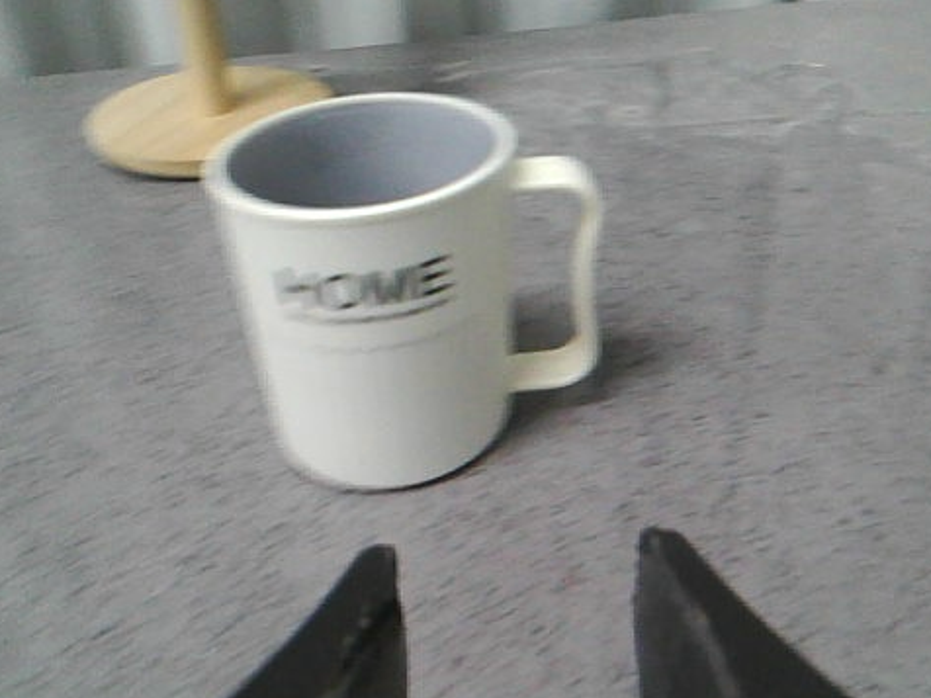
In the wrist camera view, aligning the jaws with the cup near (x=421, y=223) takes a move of 2.4 cm left and 1.8 cm up.
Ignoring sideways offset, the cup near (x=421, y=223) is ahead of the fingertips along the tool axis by 13.1 cm.
